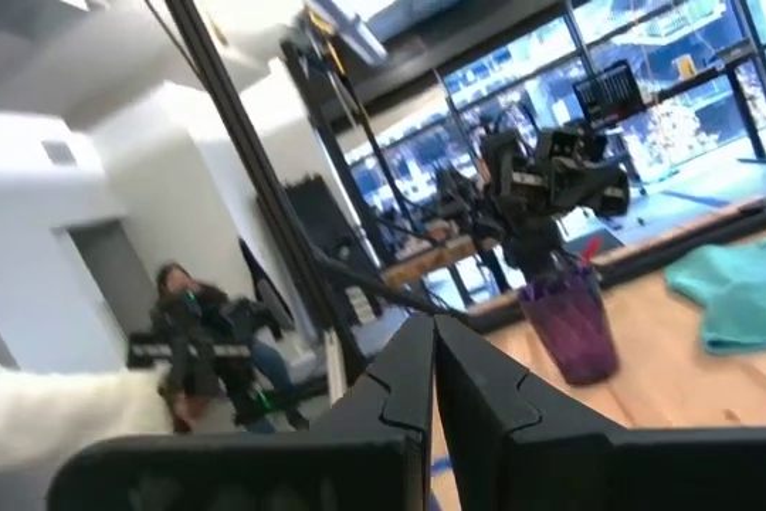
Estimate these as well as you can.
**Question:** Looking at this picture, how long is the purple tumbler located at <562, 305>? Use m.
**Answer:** 0.128 metres

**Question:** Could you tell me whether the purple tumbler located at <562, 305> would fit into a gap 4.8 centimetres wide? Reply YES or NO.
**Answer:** NO

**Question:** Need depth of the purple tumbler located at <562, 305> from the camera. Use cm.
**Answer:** 47.9 centimetres

